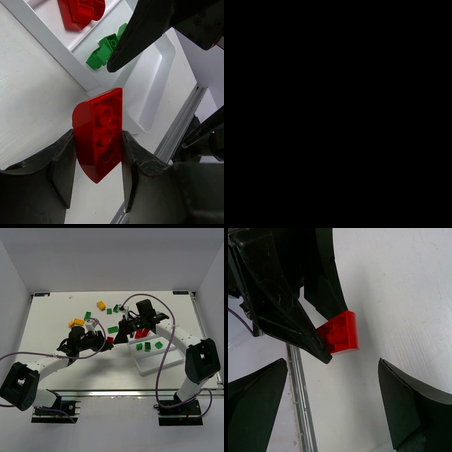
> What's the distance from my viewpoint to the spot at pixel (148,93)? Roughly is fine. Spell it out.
forty-three centimetres
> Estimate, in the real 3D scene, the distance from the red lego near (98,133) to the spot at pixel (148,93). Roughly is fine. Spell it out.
thirty-three centimetres
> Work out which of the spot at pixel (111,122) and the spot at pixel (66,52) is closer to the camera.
the spot at pixel (111,122)
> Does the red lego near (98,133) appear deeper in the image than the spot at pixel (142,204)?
yes
